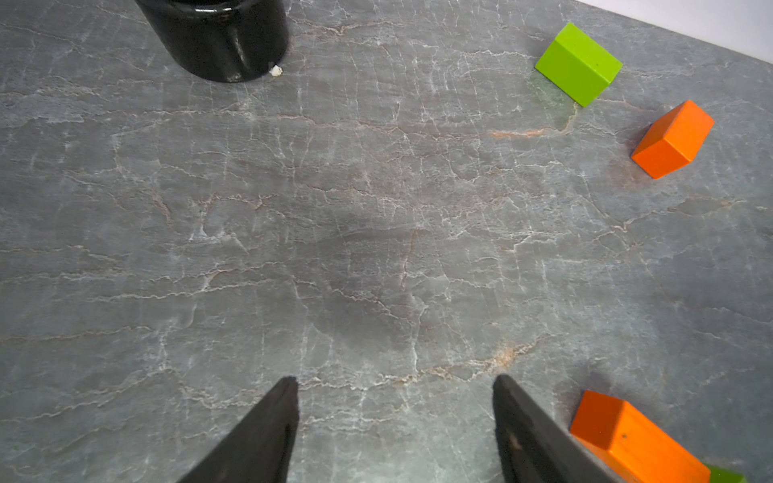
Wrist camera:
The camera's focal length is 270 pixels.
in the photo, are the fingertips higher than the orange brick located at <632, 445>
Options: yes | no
yes
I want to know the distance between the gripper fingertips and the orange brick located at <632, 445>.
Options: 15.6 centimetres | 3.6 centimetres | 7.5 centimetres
15.6 centimetres
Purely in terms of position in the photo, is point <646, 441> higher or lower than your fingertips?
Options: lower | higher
lower
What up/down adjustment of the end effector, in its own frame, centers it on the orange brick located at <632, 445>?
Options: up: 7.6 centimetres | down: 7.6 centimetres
down: 7.6 centimetres
